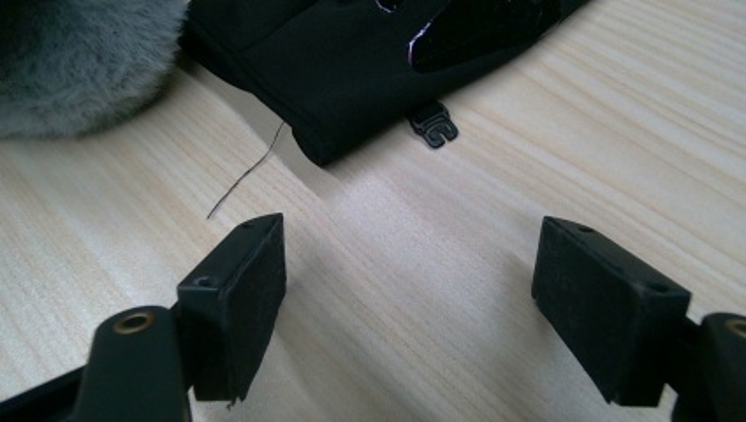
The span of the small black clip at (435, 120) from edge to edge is 1.3 centimeters.
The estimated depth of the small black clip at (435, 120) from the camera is 12.9 centimeters.
